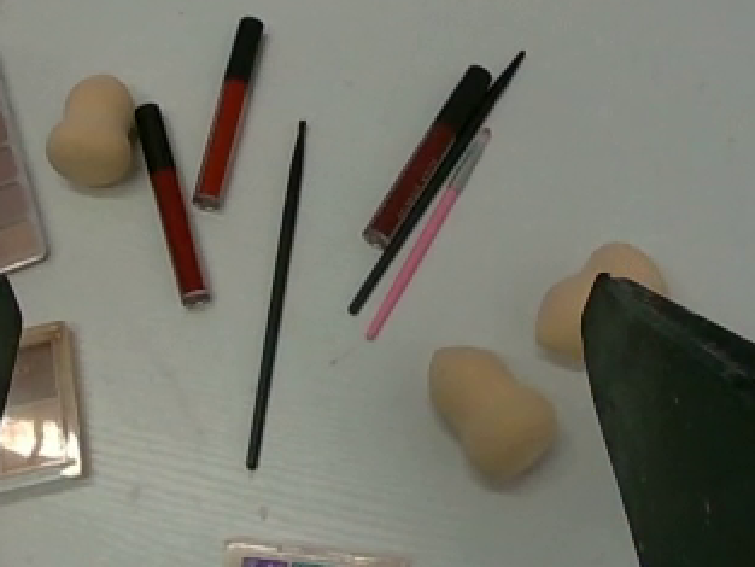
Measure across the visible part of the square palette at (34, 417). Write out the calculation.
True size ≈ 6.6 cm
Edges: (34, 326), (34, 486)
Apparent size = 486 − 326 = 160 px
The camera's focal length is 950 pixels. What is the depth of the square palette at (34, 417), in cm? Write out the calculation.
Distance = focal length × true size / apparent size = 950 × 6.6 / 160 = 39.2 cm
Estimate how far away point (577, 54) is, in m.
0.470
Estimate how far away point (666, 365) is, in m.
0.113
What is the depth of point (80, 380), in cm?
40.7
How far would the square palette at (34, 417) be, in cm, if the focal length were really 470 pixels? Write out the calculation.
Distance = focal length × true size / apparent size = 470 × 6.6 / 160 = 19.4 cm
